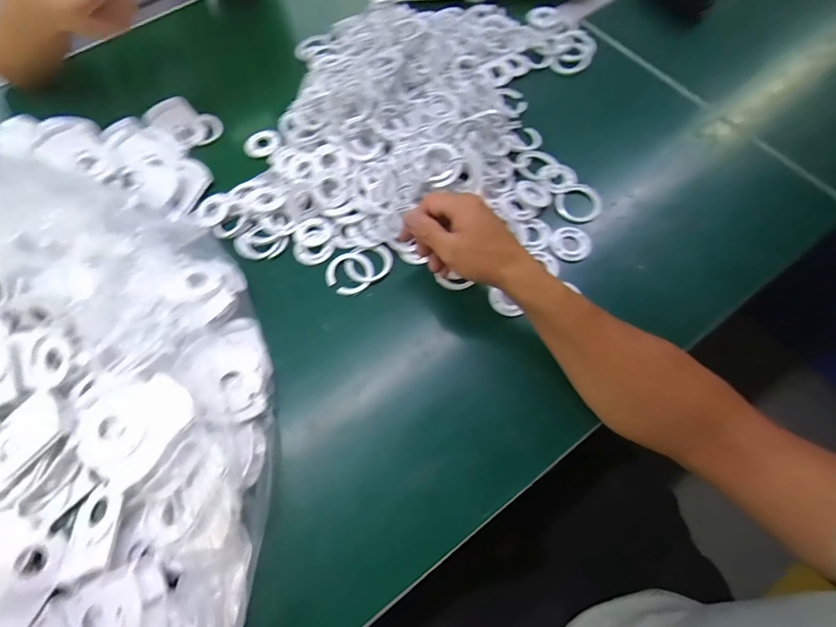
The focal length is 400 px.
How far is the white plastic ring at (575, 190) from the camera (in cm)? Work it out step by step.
Endpoints: (553, 204), (601, 204)
True size ≈ 5.8 cm
Size in the image = 601 - 553 = 48 px
Depth = focal length × true size / size in the image = 400 × 5.8 / 48 = 48.3 cm
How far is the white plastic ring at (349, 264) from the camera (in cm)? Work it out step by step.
Endpoints: (324, 275), (372, 275)
True size ≈ 5.4 cm
Size in the image = 372 - 324 = 48 px
Depth = focal length × true size / size in the image = 400 × 5.4 / 48 = 45.0 cm
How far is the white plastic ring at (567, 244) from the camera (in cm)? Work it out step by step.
Endpoints: (548, 244), (591, 244)
True size ≈ 4.9 cm
Size in the image = 591 - 548 = 43 px
Depth = focal length × true size / size in the image = 400 × 4.9 / 43 = 45.6 cm
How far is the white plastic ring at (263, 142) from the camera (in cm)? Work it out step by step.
Endpoints: (243, 144), (279, 144)
True size ≈ 4.7 cm
Size in the image = 279 - 243 = 36 px
Depth = focal length × true size / size in the image = 400 × 4.7 / 36 = 52.2 cm
